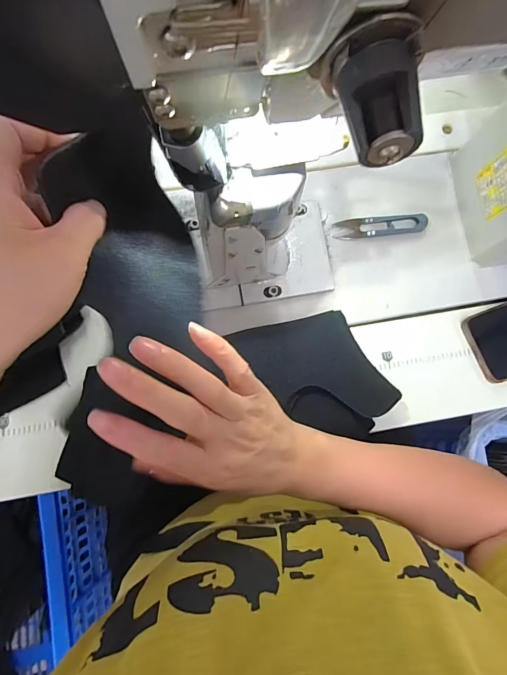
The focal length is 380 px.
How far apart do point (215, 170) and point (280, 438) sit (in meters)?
0.179

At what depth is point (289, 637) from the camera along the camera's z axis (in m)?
0.194

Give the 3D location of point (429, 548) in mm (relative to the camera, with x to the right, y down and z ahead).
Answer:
(114, 136, 239)

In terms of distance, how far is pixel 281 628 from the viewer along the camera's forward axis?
0.197 m

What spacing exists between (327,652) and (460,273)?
38.4 centimetres

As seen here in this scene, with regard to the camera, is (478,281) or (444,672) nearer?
(444,672)

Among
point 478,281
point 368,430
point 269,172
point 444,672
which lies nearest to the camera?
point 444,672

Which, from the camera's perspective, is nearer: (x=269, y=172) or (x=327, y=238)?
(x=269, y=172)

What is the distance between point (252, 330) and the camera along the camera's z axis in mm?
397

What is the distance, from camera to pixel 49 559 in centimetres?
49.0

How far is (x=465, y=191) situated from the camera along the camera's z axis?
406mm

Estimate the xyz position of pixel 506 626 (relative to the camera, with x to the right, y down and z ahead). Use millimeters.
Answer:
(133, 152, 191)

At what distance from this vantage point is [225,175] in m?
0.237

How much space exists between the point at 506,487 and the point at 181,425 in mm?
288

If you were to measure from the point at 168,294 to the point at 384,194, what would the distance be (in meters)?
0.286

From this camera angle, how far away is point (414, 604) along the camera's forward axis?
197 mm

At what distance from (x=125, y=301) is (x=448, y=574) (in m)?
0.264

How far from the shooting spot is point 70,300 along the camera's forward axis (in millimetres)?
216

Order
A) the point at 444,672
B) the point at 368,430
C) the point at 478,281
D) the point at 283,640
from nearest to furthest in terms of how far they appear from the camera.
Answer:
the point at 444,672
the point at 283,640
the point at 368,430
the point at 478,281

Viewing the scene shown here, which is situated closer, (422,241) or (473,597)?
(473,597)

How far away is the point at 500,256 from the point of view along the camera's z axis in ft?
1.294

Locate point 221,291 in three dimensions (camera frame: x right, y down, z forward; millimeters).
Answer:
(-32, -47, 394)

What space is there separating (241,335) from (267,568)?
222 millimetres
